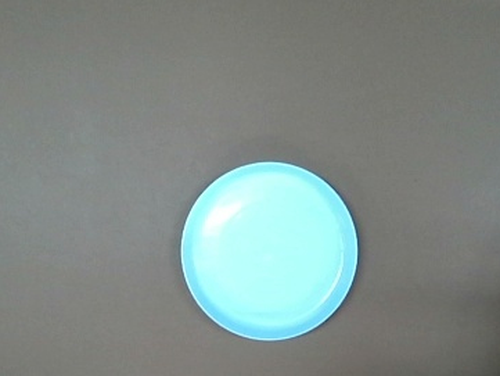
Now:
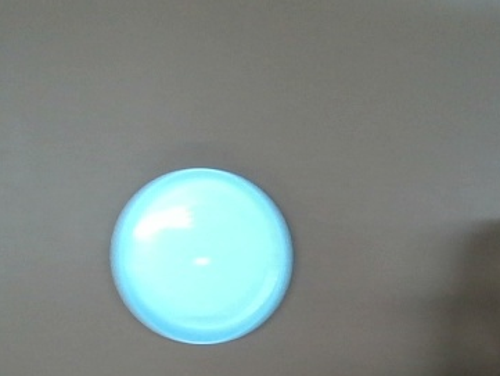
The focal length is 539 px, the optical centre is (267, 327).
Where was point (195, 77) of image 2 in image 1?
[267, 68]
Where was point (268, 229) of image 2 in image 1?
[337, 224]
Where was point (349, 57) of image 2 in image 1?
[427, 46]
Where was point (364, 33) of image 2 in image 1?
[444, 21]
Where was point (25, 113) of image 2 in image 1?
[97, 106]
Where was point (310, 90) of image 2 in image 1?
[385, 81]
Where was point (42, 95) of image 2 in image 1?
[114, 88]
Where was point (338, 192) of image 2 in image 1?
[411, 186]
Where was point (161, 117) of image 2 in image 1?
[231, 109]
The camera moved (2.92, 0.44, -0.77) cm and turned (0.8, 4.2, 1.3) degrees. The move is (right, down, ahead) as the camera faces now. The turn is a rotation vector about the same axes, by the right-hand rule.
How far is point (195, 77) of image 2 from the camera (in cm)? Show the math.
Match in image 1: (267, 68)
Lens distortion: small
With the camera's turn undone = (267, 68) rotated by (-0.8, -4.2, -1.3) degrees = (222, 77)
Disparity in x = 222 - 195 = 27 px
Pixels from centre = 222 - 267 = -45 px
Depth = (focal length · move right - pixels from centre · move ahead) / disparity = (539 · 2.92 - (-45) · (-0.77)) / 27 = (1573.88 - 34.65) / 27 = 1539.23 / 27 = 57.0 cm
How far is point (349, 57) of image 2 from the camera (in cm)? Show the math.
Match in image 1: (427, 46)
Lens distortion: small
With the camera's turn undone = (427, 46) rotated by (-0.8, -4.2, -1.3) degrees = (378, 57)
Disparity in x = 378 - 349 = 29 px
Pixels from centre = 378 - 267 = 111 px
Depth = (focal length · move right - pixels from centre · move ahead) / disparity = (539 · 2.92 - 111 · (-0.77)) / 29 = (1573.88 - (-85.47)) / 29 = 1659.35 / 29 = 57.2 cm
